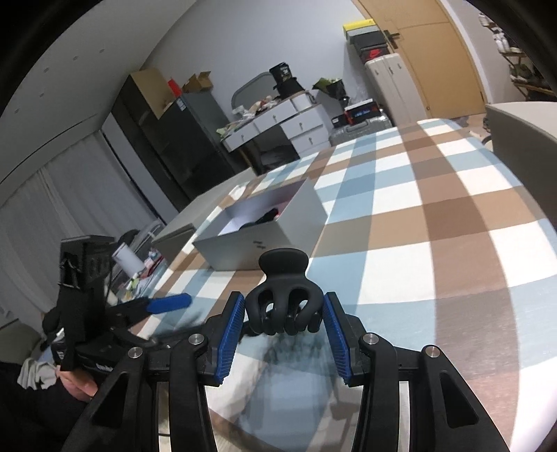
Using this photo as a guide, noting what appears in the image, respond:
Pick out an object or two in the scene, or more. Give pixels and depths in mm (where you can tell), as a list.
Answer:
- box (268, 216)
- checked tablecloth (453, 216): 166 mm

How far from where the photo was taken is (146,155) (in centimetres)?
228.8

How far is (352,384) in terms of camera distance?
0.198 feet

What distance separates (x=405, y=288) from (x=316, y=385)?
98 millimetres

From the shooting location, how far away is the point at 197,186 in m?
2.376

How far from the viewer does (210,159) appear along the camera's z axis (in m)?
2.012

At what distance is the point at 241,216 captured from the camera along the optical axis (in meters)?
0.370

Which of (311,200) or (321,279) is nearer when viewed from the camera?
(321,279)

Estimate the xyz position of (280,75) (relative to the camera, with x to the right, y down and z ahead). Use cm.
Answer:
(-3.7, -134.3, 135.3)

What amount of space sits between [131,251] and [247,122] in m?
1.424

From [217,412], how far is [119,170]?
12.258 ft

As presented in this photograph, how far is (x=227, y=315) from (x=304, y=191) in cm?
19.0

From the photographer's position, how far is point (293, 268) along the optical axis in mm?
131

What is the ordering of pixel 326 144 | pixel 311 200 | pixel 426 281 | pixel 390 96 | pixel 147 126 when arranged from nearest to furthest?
1. pixel 426 281
2. pixel 311 200
3. pixel 390 96
4. pixel 326 144
5. pixel 147 126

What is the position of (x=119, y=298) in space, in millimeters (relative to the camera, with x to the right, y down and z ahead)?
(-864, 299, 853)

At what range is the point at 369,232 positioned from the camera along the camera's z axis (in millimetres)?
221

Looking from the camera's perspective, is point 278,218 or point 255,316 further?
point 278,218

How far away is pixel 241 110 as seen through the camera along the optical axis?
5.607 feet
